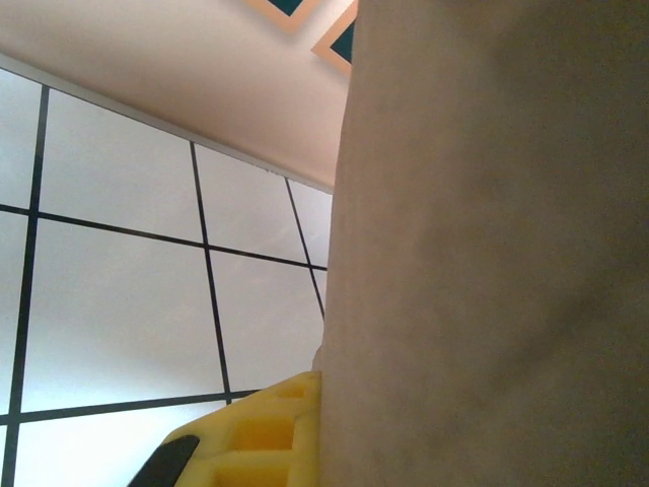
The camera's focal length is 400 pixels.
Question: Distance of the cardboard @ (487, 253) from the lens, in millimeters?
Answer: 45 mm

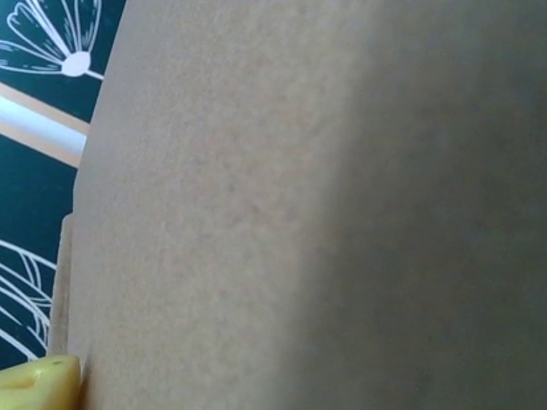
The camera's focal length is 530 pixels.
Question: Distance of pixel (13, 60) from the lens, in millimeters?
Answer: 457 mm

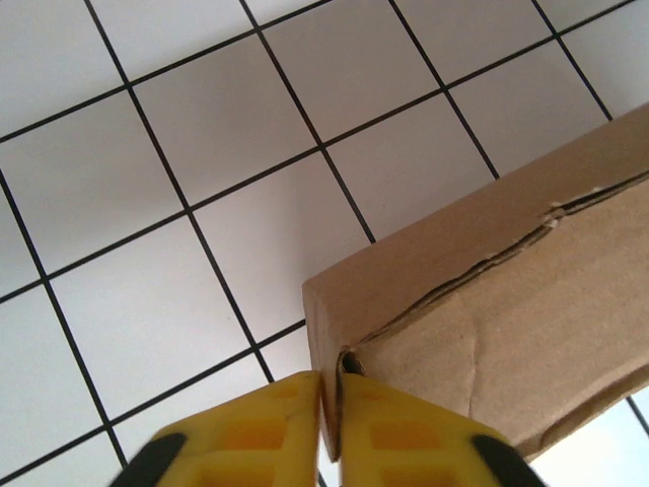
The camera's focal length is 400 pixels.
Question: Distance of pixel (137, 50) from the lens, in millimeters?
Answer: 281 mm

